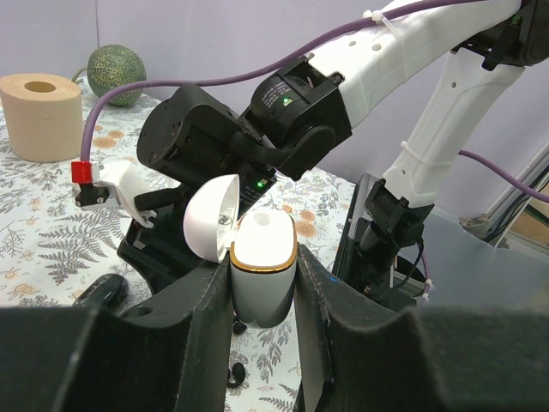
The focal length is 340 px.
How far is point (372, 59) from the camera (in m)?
0.268
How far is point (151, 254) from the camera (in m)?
0.305
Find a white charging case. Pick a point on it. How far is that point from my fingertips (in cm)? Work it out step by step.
Where the fingertips would meet: at (264, 249), depth ≈ 14.9 cm
White charging case: at (260, 240), depth ≈ 11.8 cm
Forward = object depth - fingertip depth = 11.8 - 14.9 = -3.1 cm
Right of the fingertips ≈ -0.1 cm
Down from the fingertips ≈ -0.7 cm
Straight-line distance = √(forward² + right² + down²) = √((-3.1)² + (-0.1)² + (-0.7)²) = 3.2 cm
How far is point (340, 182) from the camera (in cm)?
75.6
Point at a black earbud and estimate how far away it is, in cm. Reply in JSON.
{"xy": [238, 371], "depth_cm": 35.5}
